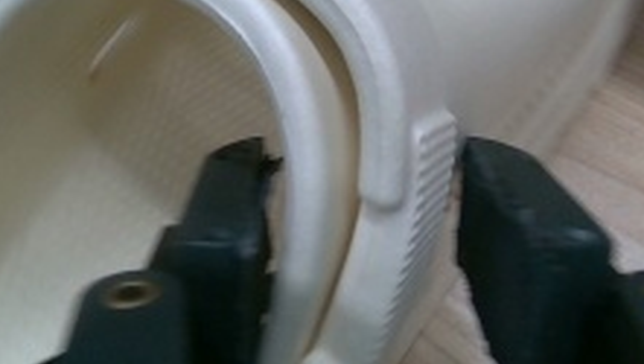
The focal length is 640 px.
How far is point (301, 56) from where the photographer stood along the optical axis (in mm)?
80

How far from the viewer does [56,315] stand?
0.539 ft

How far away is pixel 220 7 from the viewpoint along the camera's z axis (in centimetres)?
8.2

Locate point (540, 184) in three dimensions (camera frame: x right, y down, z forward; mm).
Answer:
(29, 0, 83)

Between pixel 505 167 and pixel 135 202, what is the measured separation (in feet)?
0.373

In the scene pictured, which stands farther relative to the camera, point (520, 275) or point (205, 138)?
point (205, 138)

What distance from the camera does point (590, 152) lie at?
158mm

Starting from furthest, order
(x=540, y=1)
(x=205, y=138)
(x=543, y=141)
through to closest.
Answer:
(x=205, y=138) → (x=543, y=141) → (x=540, y=1)

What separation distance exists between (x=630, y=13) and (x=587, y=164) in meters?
0.043

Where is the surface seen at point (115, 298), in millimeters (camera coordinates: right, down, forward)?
(-23, 13, 70)

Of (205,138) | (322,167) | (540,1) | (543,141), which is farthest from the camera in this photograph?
(205,138)

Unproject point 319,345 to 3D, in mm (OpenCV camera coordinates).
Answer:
(0, 24, 95)

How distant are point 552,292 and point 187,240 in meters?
0.042

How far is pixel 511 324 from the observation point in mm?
79

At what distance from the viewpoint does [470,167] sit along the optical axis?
9.2 cm

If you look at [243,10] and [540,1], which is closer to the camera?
[243,10]

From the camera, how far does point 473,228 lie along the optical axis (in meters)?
0.090

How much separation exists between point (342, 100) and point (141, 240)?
0.333ft

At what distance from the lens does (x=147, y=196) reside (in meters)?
0.172

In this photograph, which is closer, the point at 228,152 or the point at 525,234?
the point at 525,234

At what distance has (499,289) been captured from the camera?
82 millimetres

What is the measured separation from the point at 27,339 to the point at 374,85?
0.404ft
